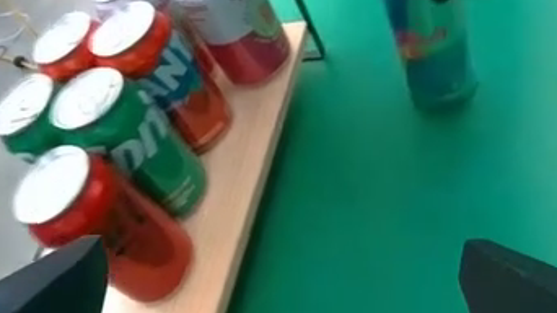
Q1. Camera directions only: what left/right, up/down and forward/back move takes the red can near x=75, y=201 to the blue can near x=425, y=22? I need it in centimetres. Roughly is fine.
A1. 22 cm right, then 12 cm up, then 5 cm forward.

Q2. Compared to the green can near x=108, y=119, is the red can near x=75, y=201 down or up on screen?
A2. Down.

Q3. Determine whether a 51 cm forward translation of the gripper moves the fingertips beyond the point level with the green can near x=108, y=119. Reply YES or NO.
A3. YES.

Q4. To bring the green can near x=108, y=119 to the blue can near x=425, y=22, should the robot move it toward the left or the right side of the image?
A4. Right.

